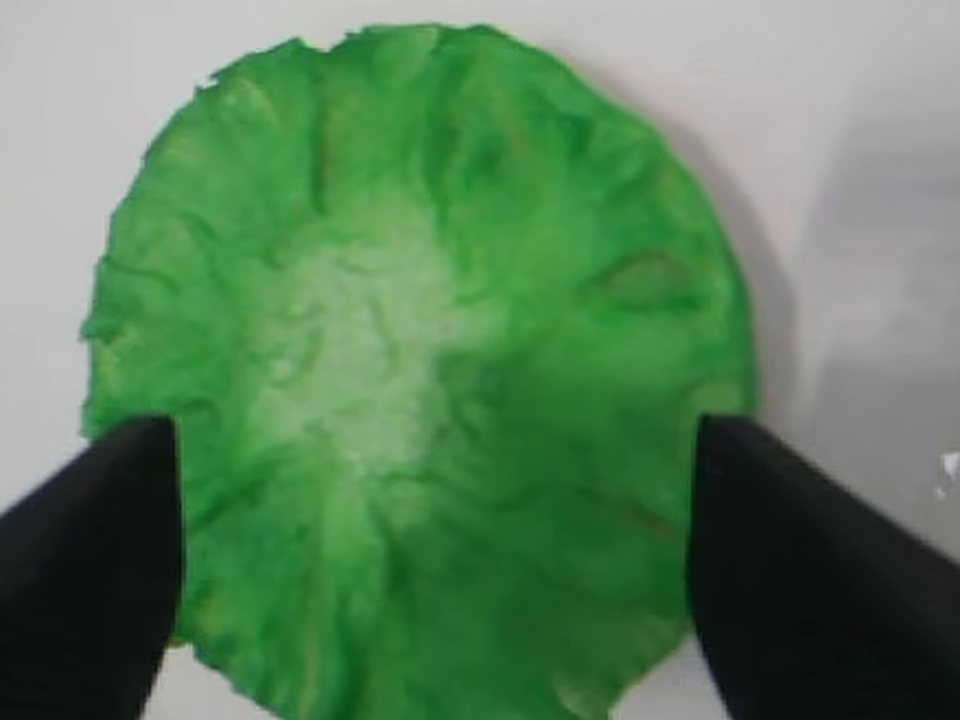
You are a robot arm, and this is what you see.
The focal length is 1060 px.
- Is the lettuce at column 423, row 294 less than 10 centimeters away from the gripper tips or not? Write 1 for yes and 0 for no.
- 1
